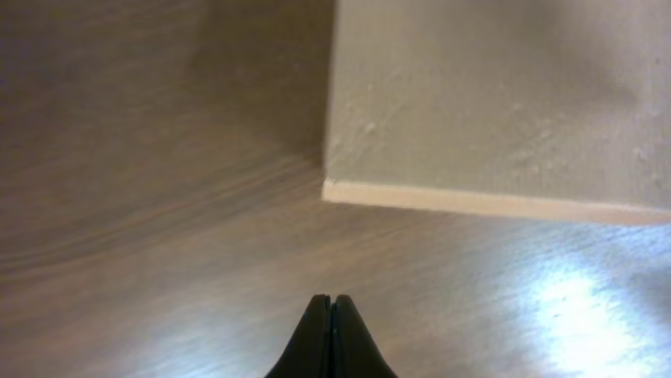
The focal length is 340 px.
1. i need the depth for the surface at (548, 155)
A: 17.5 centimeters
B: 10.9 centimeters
A
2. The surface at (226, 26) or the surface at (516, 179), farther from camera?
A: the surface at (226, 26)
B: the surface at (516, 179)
A
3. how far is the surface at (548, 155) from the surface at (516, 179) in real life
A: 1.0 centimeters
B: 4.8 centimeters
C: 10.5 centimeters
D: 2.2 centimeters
D
